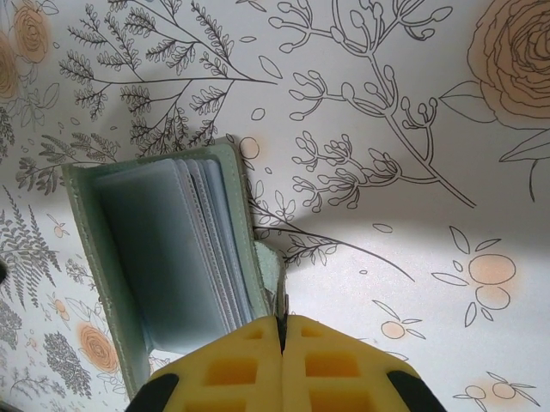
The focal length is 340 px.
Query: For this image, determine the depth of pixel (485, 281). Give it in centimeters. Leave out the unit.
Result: 10.8
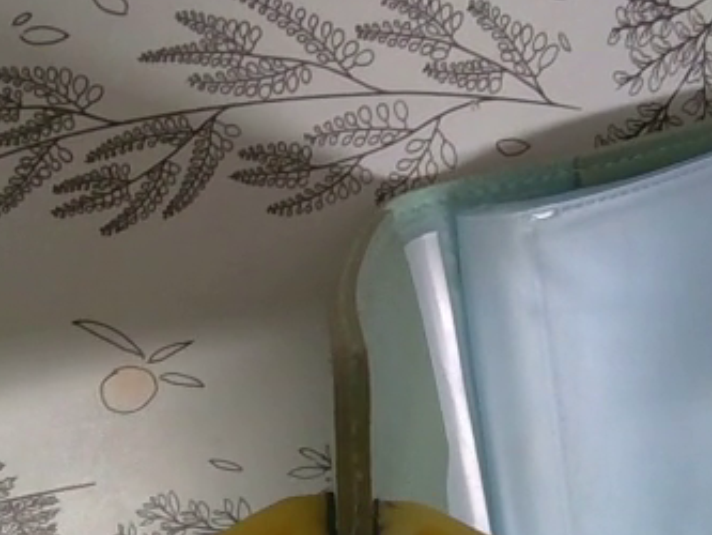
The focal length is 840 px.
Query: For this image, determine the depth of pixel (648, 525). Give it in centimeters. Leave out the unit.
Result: 15.8
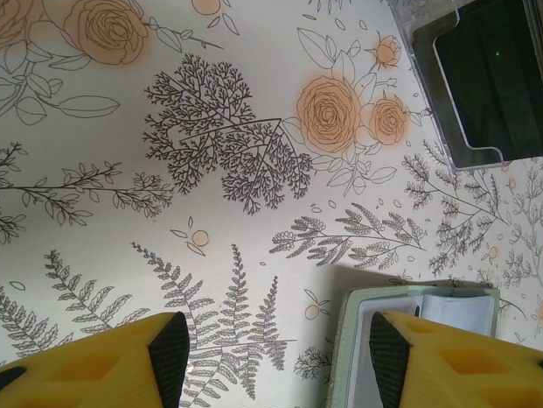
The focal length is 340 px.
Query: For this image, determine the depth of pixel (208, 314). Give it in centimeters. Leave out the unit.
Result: 15.5
